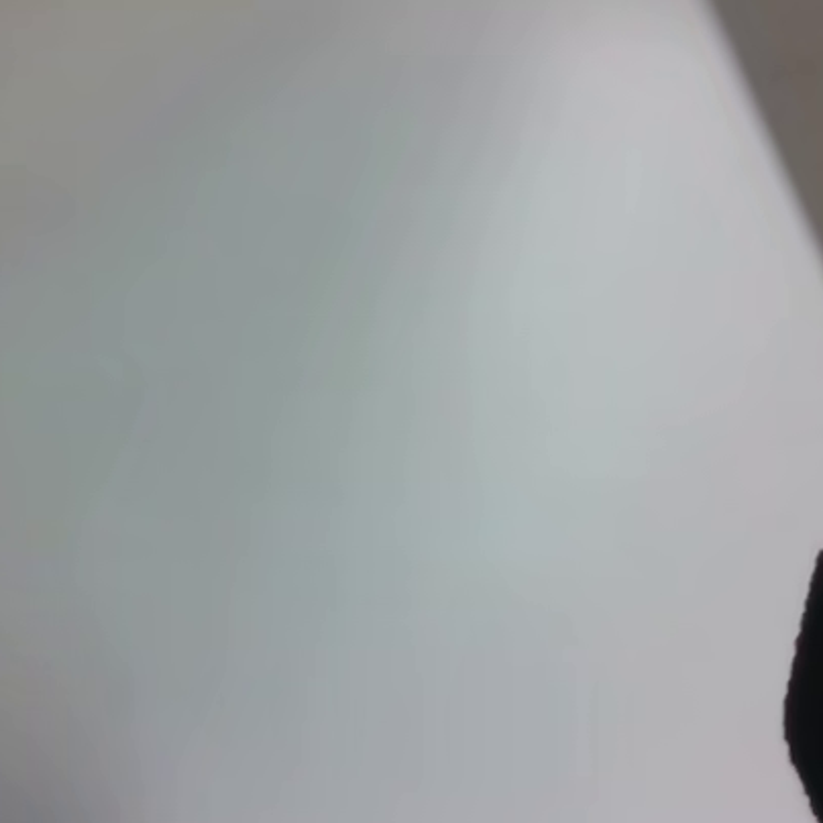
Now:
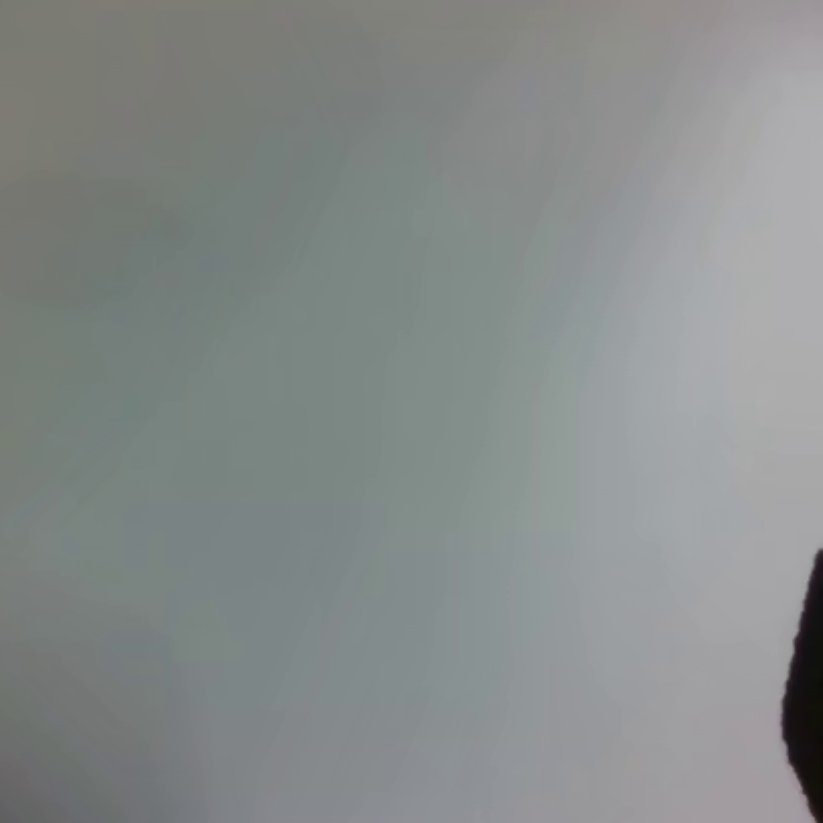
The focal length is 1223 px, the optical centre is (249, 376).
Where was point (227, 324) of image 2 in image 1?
[70, 292]
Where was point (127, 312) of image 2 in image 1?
out of view
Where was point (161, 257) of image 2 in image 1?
[3, 230]
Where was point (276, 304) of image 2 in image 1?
[116, 270]
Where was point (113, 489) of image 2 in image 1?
out of view
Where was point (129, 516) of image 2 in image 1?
out of view
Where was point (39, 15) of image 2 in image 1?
out of view
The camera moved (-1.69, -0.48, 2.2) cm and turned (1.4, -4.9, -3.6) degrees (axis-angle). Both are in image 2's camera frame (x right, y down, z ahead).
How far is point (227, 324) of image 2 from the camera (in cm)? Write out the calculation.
In image 1: (70, 292)
Lens distortion: small
Corrected for the turn = (70, 292) rotated by (-1.4, 4.9, 3.6) degrees = (181, 315)
Disparity in x = 181 - 227 = -46 px
Pixels from centre = 181 - 249 = -68 px
Depth = (focal length * move right - pixels from centre * move ahead) / disparity = (1223 * (-1.69) - (-68) * 2.2) / (-46) = (-2066.87 - (-149.6)) / (-46) = -1917.27 / (-46) = 41.7 cm
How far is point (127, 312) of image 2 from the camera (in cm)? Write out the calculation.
In image 1: out of view, so can't triangulate
Depth by eye ≈ 43.0 cm
